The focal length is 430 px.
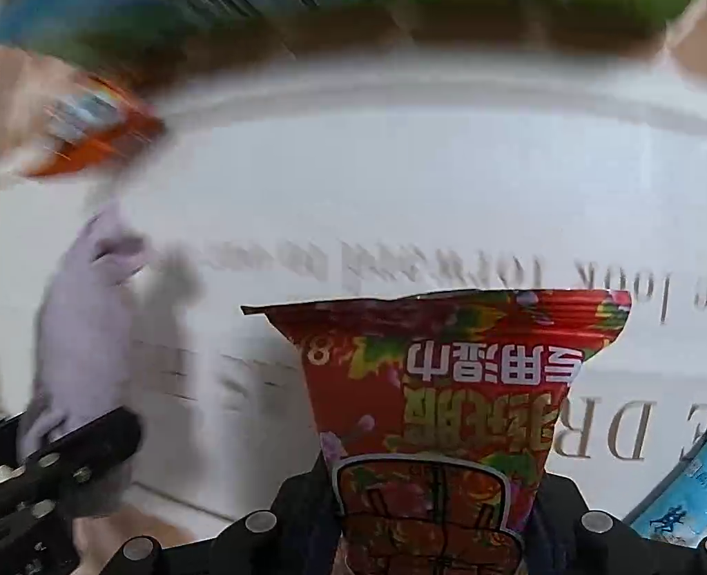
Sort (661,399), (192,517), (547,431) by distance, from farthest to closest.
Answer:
(192,517)
(661,399)
(547,431)

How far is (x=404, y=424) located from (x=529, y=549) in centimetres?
3.9

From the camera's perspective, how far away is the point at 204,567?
0.07 metres

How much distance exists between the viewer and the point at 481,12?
16.3cm

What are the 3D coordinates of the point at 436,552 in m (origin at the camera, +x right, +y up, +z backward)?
(0.016, -0.057, -0.078)

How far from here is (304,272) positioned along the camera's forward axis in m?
0.19

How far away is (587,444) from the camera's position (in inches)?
6.14

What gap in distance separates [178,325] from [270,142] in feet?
0.34

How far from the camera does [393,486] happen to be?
80mm

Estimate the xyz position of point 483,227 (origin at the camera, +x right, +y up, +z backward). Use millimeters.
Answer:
(52, 25, -167)

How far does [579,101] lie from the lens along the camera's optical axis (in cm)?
15.1

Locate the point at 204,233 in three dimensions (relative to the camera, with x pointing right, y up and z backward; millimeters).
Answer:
(-76, 28, -207)

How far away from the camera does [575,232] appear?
155mm

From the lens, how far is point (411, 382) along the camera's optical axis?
7.7 centimetres

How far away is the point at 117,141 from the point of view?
0.22 m

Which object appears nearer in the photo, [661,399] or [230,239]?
[661,399]

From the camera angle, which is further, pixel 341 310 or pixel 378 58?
pixel 378 58

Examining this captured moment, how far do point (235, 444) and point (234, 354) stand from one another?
0.05m

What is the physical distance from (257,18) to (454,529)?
0.24 meters

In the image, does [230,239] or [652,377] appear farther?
[230,239]

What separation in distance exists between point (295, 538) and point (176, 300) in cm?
16.9

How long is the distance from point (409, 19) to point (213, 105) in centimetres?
10.7

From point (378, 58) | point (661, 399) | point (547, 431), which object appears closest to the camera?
point (547, 431)
